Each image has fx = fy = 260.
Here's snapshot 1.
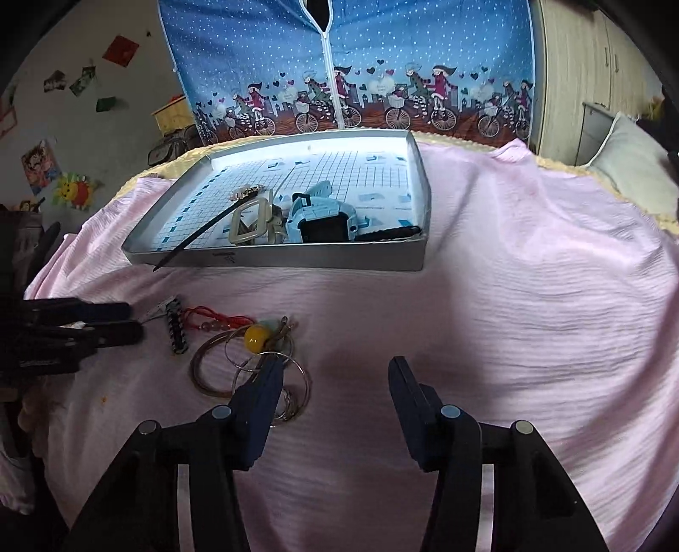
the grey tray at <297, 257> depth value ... 196mm
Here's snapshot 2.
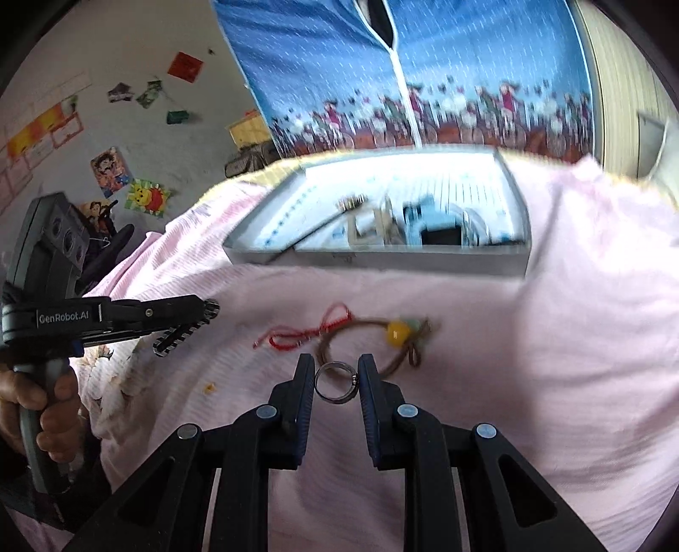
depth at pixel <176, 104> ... 1479mm
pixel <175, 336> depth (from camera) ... 160mm
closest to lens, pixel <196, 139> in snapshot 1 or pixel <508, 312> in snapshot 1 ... pixel <508, 312> in snapshot 1
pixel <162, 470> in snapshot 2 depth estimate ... 46mm
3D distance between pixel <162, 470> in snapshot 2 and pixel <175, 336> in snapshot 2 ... 134mm
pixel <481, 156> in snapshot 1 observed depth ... 257mm
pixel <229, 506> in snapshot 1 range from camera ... 40mm
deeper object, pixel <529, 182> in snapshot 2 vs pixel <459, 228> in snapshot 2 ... pixel <529, 182> in snapshot 2
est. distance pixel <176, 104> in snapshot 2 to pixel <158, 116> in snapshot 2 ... 215mm
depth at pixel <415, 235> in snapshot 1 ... 168mm
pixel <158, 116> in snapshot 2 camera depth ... 1385mm
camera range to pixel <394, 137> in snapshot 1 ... 311mm
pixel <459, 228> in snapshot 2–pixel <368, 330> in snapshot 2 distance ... 113mm
